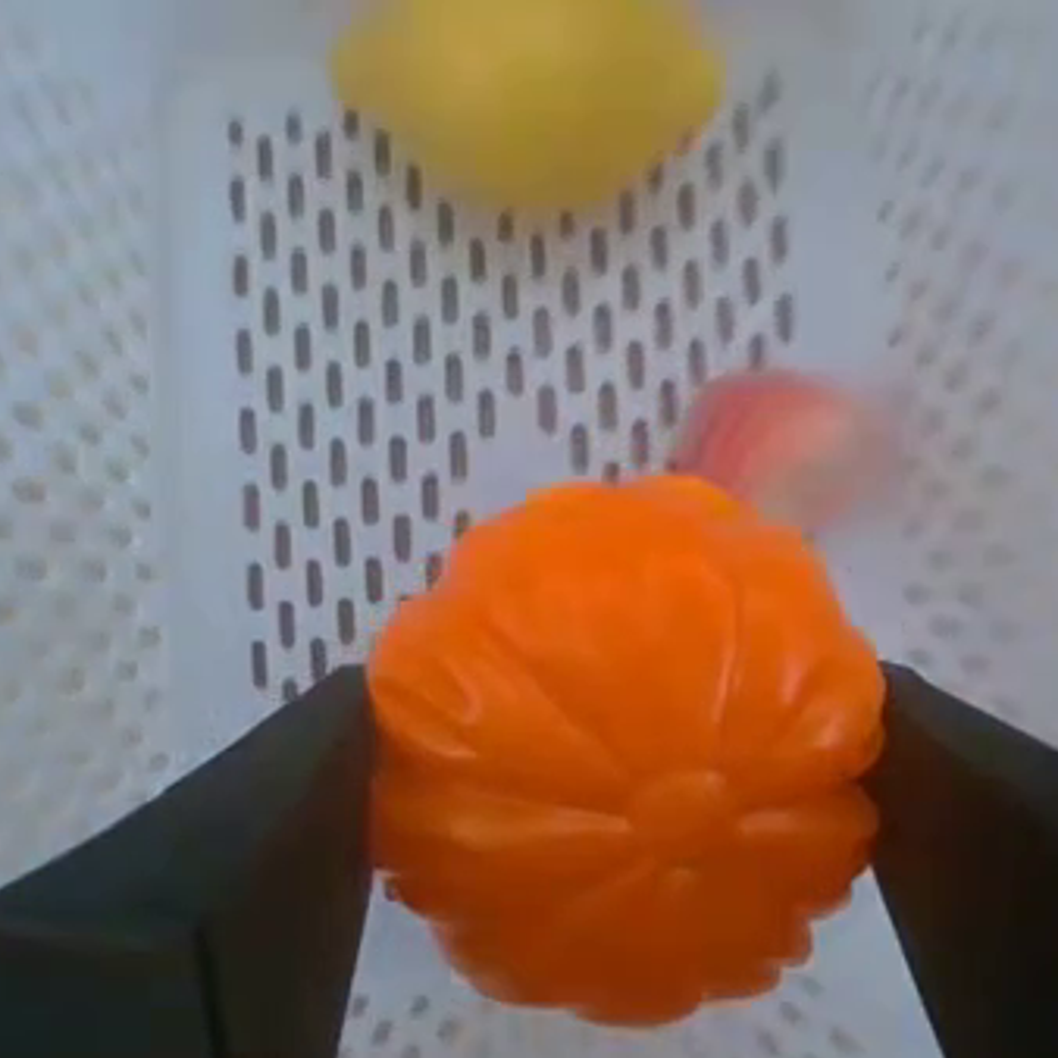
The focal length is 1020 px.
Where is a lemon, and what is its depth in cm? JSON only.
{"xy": [539, 95], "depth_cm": 15.5}
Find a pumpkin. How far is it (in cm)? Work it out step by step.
Pixel: (630, 677)
Edge pixels: (623, 487), (634, 1025)
Size in the image = sqrt((634 - 623)**2 + (1025 - 487)**2) = 538 px
Actual size ~ 5.2 cm
Distance = focal length * actual size / size in the image = 1020 * 5.2 / 538 = 9.9 cm
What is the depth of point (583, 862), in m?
0.090
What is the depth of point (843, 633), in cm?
9.5
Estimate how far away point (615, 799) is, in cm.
9.0
